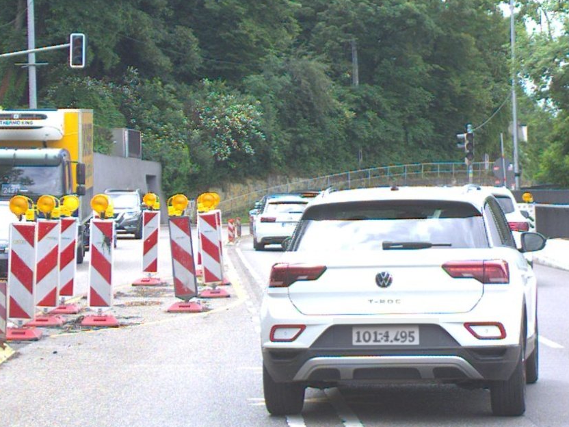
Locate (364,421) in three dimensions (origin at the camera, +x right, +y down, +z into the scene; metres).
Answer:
(0.54, 1.39, 15.76)

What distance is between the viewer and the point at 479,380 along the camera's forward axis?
48.1 ft

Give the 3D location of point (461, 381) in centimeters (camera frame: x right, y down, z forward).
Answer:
(111, 105, 1469)

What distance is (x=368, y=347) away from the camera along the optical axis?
1484cm

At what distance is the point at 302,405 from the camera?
15261mm

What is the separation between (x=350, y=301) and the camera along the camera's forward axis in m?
14.8

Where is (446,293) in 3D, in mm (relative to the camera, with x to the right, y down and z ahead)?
(1011, 496, 14634)

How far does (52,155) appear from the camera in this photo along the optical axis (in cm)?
4856

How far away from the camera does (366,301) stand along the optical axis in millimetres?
14826

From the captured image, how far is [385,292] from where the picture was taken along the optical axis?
14800mm

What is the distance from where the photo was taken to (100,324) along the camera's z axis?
27795mm

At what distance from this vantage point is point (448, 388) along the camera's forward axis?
14.7 m
